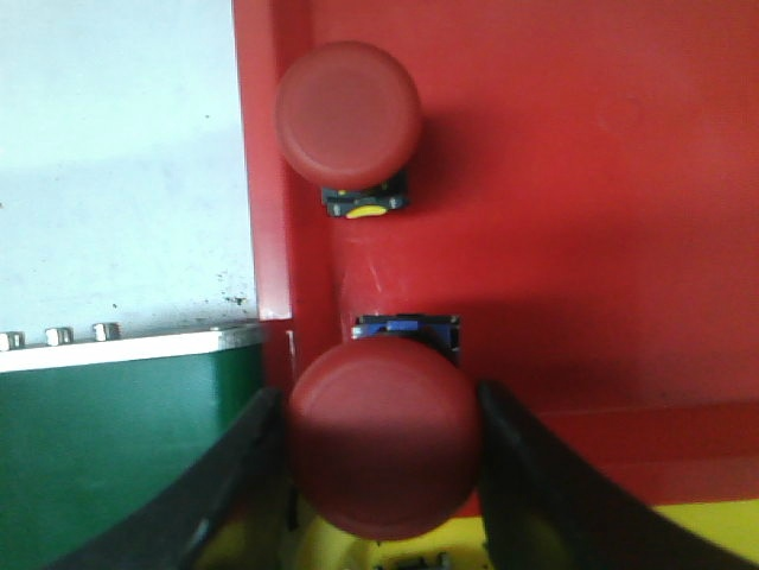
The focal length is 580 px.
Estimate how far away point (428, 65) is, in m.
0.226
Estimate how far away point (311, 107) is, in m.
0.151
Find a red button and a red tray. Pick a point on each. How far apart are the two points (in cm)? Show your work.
Red button: at (349, 109), depth ~ 15.1 cm
Red tray: at (581, 220), depth ~ 22.0 cm
Difference across the image ~ 8.7 cm
Depth difference = 22.0 - 15.1 = 6.9 cm
Total distance = sqrt(difference across the image**2 + depth difference**2) = sqrt(8.7**2 + 6.9**2) = 11.1 cm
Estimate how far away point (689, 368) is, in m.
0.213
